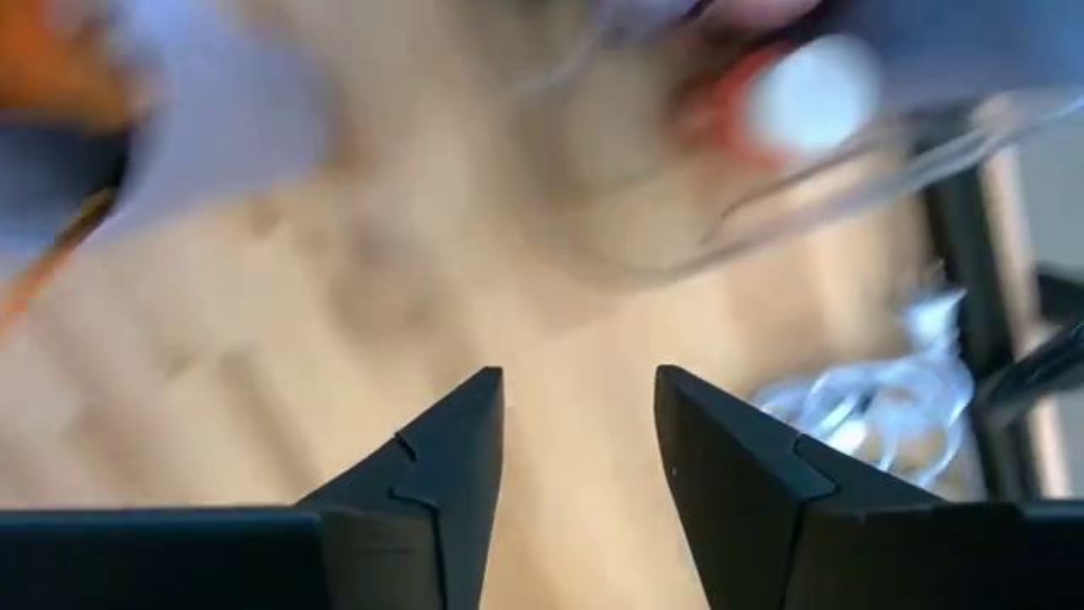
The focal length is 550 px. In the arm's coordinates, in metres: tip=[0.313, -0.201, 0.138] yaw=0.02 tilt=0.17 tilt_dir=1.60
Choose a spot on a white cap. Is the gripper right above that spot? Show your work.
White cap: pixel (815, 94)
Where the gripper would land: (562, 281)
Offset right in the image ~ 0.060 m
Offset up in the image ~ 0.066 m
Image right, in the arm's axes = (cos(yaw), sin(yaw)) = (cos(0.02), sin(0.02)) = (1.000, 0.020)
Image up, in the arm's axes = (-sin(yaw), cos(yaw)) = (-0.020, 1.000)
Move = offset right * image right + offset up * image up = 0.060 * (1.000, 0.020) + 0.066 * (-0.020, 1.000) = (0.059, 0.067) m
Goal = tip + move = (0.313, -0.201) + (0.059, 0.067) = (0.372, -0.134) m
Length of the move = sqrt(0.059**2 + 0.067**2) = 0.089 m
Lined up (within 0.02 m)? 0.089 >= 0.02, so no
